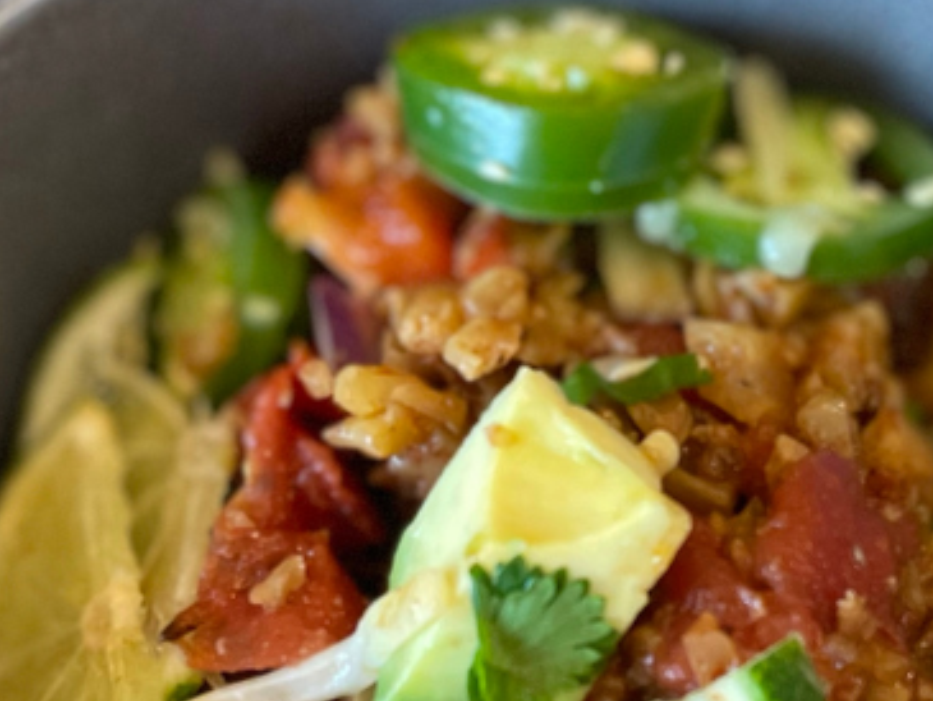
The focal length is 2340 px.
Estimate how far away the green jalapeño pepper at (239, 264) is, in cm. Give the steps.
Endpoints: (240, 161), (184, 395)
True size ~ 2.2 cm
Apparent size = sqrt((240 - 184)**2 + (395 - 161)**2) = 241 px
Distance from the camera = focal length * true size / apparent size = 2340 * 2.2 / 241 = 21.4 cm
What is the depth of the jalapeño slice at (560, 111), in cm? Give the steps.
Endpoints: (397, 99), (727, 99)
True size ~ 2.9 cm
Apparent size = 727 - 397 = 330 px
Distance from the camera = focal length * true size / apparent size = 2340 * 2.9 / 330 = 20.6 cm
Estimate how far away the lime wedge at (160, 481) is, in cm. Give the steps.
Endpoints: (112, 360), (167, 627)
True size ~ 2.4 cm
Apparent size = sqrt((167 - 112)**2 + (627 - 360)**2) = 273 px
Distance from the camera = focal length * true size / apparent size = 2340 * 2.4 / 273 = 20.6 cm
